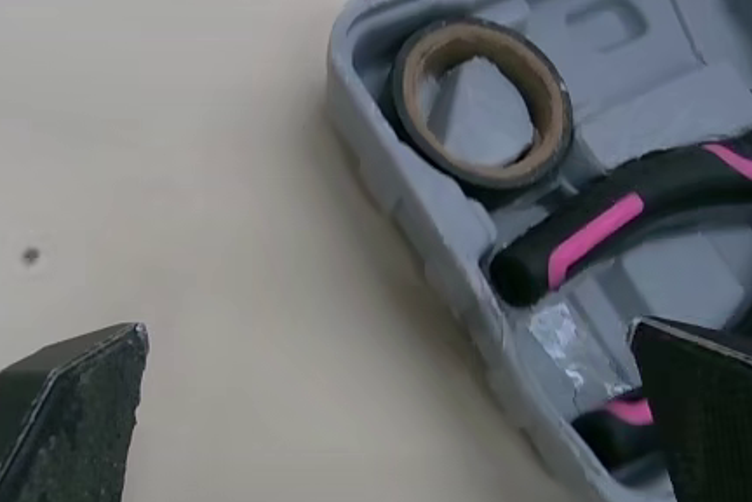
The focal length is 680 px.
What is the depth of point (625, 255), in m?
0.155
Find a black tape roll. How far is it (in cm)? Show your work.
Position in the image: (439, 47)
Edges: (414, 35), (550, 172)
Span in the image = √((550 − 414)² + (172 − 35)²) = 193 px
Real span ≈ 4.3 cm
Depth = focal length × real span ÷ span in the image = 680 × 4.3 ÷ 193 = 15.2 cm
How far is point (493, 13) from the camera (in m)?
0.162
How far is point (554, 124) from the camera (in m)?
0.155
